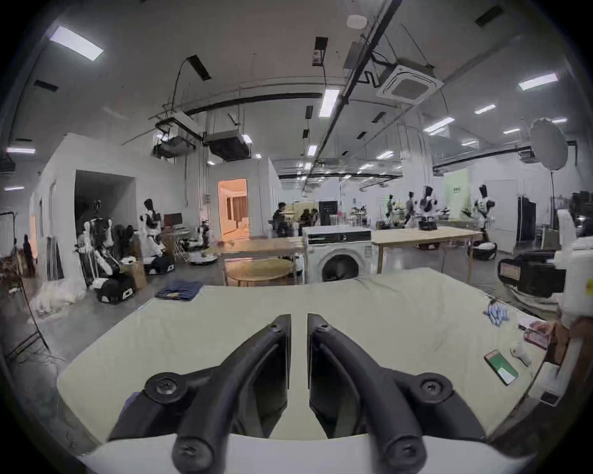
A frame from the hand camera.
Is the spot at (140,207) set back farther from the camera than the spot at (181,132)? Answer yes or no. no
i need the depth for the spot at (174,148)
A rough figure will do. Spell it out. four hundred twenty-nine centimetres
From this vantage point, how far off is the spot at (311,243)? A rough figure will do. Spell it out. one hundred forty-nine centimetres
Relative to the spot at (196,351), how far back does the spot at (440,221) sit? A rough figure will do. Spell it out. three hundred twenty-one centimetres
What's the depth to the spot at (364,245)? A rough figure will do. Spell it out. one hundred fifty-one centimetres
